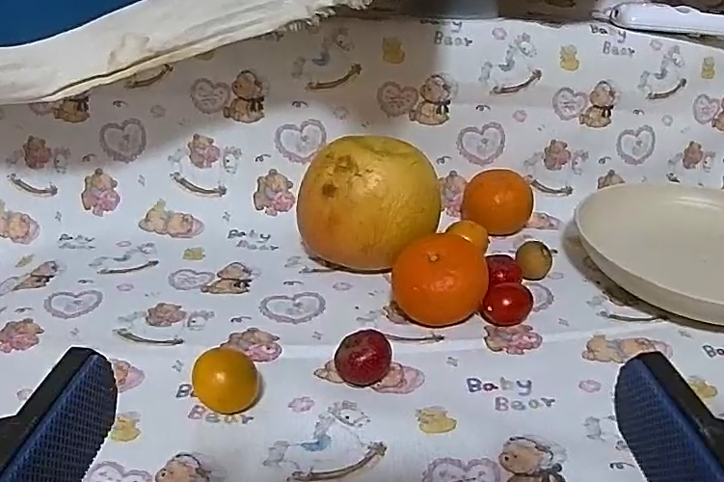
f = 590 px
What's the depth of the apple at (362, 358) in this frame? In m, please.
About 0.252 meters
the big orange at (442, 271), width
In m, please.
About 0.050 meters
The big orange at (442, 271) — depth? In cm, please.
About 29.5 centimeters
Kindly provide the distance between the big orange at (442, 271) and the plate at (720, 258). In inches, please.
About 8.5 inches
